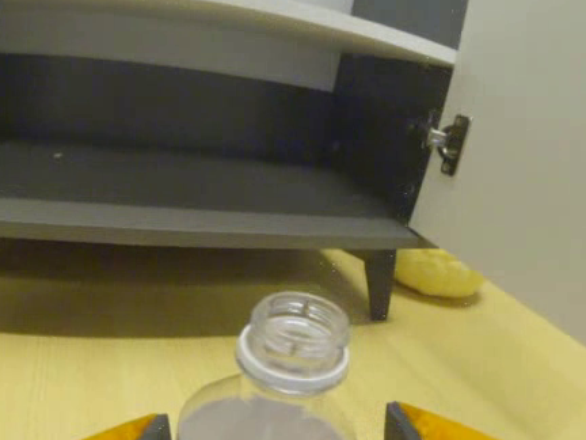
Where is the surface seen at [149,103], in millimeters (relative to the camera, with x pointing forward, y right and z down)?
(499, -177, -163)

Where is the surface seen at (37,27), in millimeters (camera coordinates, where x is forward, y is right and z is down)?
(399, -299, -256)

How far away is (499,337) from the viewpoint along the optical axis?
47.6 cm

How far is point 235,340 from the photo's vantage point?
0.386 metres

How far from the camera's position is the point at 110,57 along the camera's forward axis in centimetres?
45.4

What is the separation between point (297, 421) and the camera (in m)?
0.115

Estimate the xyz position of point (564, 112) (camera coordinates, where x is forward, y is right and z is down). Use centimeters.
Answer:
(26.4, 20.1, -8.6)

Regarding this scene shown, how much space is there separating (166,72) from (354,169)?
0.887 feet

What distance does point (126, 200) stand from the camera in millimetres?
338

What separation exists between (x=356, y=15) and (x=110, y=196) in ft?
1.516

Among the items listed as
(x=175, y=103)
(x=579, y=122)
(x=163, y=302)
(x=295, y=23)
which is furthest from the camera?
(x=175, y=103)

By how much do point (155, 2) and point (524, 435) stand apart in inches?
21.00

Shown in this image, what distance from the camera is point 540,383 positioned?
39.6 centimetres

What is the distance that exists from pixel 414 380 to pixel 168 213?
28.5 centimetres

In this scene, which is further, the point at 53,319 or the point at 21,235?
the point at 53,319

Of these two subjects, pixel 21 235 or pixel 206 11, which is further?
pixel 206 11

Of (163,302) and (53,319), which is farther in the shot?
(163,302)

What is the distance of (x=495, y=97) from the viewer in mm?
318

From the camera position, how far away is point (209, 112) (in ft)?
1.751

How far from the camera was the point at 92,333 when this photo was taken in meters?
0.342

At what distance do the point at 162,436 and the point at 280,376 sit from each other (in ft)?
0.195

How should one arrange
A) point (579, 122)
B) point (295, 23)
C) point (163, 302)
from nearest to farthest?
point (579, 122) < point (295, 23) < point (163, 302)

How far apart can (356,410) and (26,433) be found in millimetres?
256
